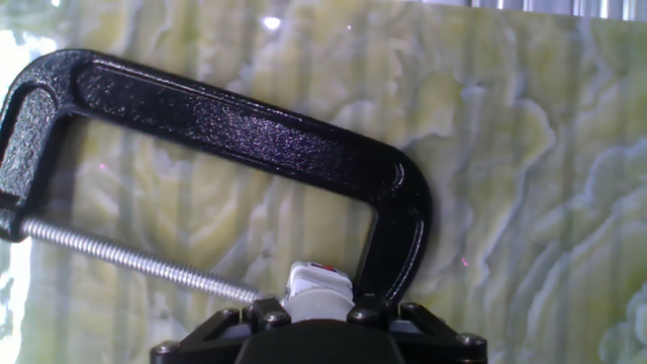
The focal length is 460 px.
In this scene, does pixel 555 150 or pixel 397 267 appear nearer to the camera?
pixel 397 267

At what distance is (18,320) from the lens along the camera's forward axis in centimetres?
31.0

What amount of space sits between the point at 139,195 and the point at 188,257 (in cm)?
5.4

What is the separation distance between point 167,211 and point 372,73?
174mm

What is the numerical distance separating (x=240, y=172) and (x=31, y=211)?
0.441 feet

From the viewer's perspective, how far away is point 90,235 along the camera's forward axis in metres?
0.295

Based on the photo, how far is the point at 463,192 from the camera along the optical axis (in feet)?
1.092

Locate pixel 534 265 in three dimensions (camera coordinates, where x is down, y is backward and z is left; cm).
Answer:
(6.4, -33.7, -15.3)

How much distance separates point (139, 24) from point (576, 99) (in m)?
0.318

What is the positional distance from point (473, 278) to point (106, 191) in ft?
0.873

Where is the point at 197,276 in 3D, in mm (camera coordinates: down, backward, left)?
(65, -301, 85)

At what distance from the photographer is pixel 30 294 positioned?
31.0 cm

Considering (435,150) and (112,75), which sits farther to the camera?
(435,150)

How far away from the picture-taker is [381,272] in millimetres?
311

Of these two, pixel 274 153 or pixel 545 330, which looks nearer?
pixel 274 153

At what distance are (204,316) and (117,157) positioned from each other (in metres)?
0.125

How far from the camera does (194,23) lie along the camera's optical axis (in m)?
0.318

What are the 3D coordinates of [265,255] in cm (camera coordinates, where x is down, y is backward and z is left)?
(5.5, -32.3, 4.3)

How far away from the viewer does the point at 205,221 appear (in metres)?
0.319

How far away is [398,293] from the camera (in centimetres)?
31.3

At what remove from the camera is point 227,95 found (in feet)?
1.009
